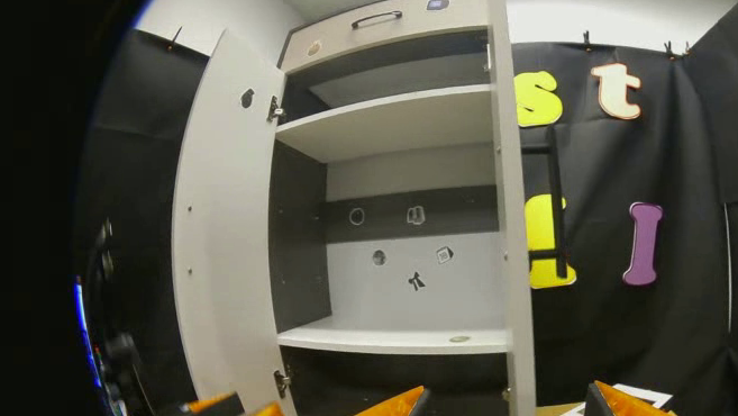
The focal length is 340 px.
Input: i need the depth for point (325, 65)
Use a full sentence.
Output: From the lens, point (325, 65) is about 25.7 inches away.
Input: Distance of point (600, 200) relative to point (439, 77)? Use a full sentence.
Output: From point (439, 77) to point (600, 200) it is 25.5 inches.
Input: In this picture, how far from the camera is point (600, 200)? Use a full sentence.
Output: From where the picture was taken, point (600, 200) is about 33.7 inches away.
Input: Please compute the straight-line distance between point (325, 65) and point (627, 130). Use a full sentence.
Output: Point (627, 130) lies at a distance from point (325, 65) of about 36.9 inches.
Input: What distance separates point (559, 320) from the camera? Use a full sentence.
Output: From where the picture was taken, point (559, 320) is about 33.0 inches away.
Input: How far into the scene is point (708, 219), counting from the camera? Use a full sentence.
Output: The camera's distance to point (708, 219) comes out to 26.9 inches.
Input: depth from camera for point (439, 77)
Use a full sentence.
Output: Point (439, 77) is at a depth of 27.2 inches.
